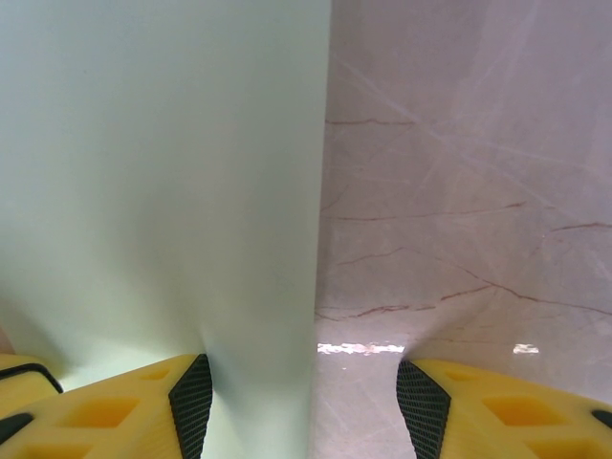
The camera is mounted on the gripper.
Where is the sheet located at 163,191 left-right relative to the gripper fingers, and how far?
left by 1.1 inches

